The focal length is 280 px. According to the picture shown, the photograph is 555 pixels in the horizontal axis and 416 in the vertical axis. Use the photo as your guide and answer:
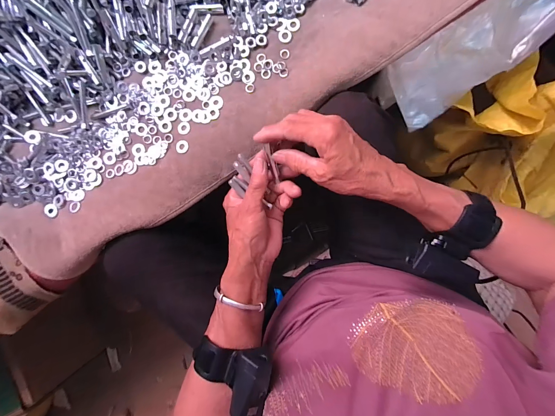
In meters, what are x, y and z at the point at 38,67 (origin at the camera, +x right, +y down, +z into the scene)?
(-0.296, -0.174, 0.348)

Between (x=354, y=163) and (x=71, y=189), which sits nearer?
(x=354, y=163)

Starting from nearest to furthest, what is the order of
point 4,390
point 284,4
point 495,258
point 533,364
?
point 533,364 < point 495,258 < point 284,4 < point 4,390

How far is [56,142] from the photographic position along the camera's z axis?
1.205ft

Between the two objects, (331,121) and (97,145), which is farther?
(97,145)

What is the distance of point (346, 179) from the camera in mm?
272

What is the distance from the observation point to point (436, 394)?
0.710 feet

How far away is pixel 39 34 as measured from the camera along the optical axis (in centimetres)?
34.1

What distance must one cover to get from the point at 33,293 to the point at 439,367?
0.498 m

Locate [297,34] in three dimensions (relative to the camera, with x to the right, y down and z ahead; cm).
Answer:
(2.5, -22.1, 35.7)

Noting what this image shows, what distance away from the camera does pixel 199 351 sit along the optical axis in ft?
0.980

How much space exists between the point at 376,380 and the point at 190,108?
361 millimetres

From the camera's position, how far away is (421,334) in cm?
25.7

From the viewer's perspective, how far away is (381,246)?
0.360 metres

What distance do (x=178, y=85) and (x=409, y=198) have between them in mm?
312

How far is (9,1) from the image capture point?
0.327 meters

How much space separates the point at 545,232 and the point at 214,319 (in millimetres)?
335

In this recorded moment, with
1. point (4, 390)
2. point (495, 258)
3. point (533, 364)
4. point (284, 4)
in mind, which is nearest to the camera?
point (533, 364)

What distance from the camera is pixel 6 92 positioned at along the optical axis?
361mm

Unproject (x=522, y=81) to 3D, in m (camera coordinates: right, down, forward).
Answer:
(0.413, -0.214, 0.473)

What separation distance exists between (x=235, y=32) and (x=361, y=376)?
406 millimetres

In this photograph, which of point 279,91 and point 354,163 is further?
point 279,91

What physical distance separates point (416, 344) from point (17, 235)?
1.604 feet
